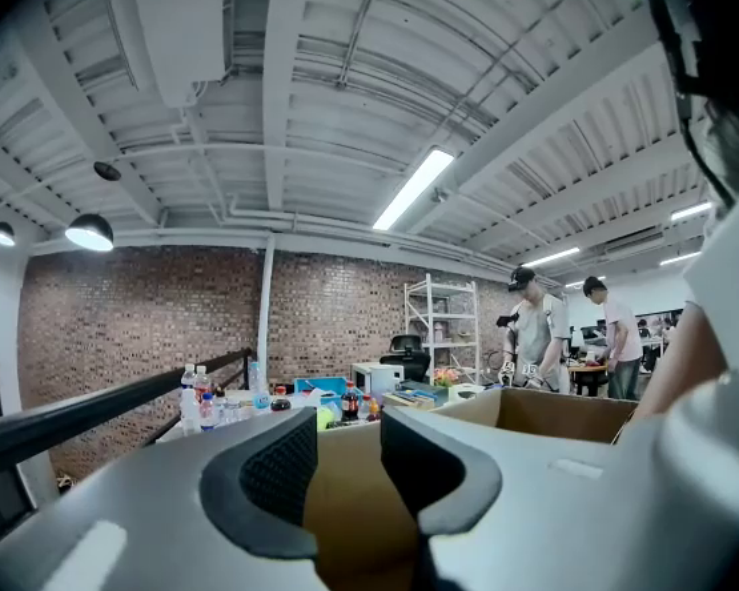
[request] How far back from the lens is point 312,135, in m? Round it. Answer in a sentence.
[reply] Measured from the camera, point 312,135 is 1.59 m away.
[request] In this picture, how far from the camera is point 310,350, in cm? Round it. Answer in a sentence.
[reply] The depth of point 310,350 is 256 cm.
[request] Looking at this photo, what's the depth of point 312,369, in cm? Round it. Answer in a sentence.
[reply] Point 312,369 appears at a camera distance of 252 cm.
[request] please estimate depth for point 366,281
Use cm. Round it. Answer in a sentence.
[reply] The camera sees point 366,281 at a depth of 310 cm.
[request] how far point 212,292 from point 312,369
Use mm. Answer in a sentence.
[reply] A string stretched from point 212,292 to point 312,369 would measure 1709 mm.
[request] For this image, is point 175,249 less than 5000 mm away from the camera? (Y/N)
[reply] Y
